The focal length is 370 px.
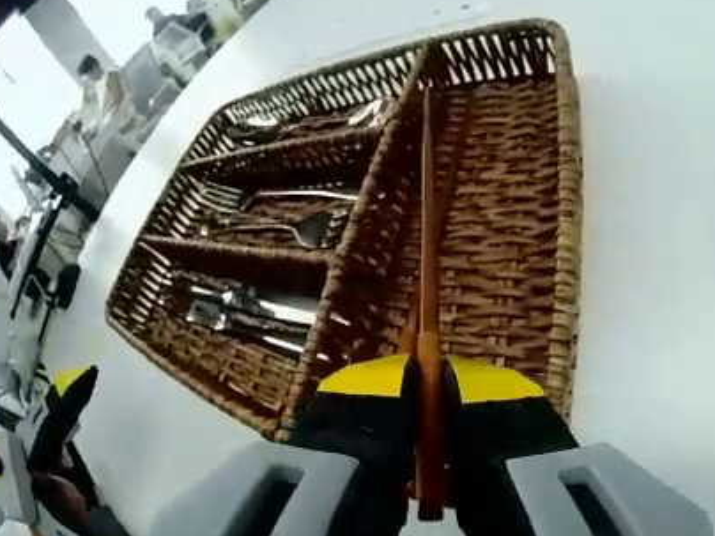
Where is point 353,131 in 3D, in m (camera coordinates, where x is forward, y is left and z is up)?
(0.219, 0.004, 0.083)

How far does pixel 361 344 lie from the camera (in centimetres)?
16.8

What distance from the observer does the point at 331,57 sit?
1.339 ft

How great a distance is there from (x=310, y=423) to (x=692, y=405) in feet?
0.466

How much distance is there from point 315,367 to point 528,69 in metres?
0.220

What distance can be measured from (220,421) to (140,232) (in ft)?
0.616

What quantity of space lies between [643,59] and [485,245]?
18.6 centimetres

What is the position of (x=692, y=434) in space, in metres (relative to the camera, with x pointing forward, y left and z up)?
(0.093, -0.123, -0.076)

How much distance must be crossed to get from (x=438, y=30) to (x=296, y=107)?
16.4cm

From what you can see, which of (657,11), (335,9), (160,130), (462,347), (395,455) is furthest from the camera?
(160,130)

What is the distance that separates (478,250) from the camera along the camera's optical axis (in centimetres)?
17.7

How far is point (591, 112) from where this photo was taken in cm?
18.3

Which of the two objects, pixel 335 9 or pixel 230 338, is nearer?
pixel 230 338

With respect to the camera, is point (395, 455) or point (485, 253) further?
point (485, 253)

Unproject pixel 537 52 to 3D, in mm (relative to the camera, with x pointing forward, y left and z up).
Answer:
(193, -114, 138)

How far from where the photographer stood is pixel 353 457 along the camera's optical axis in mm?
70

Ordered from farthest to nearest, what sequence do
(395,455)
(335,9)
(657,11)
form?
(335,9) → (657,11) → (395,455)

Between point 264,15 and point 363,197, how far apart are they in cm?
93.7

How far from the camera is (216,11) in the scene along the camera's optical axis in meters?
2.496

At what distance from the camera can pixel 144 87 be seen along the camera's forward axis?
2.411 metres

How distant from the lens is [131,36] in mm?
2592

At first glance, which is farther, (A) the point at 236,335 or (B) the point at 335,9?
(B) the point at 335,9

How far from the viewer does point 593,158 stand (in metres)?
0.171
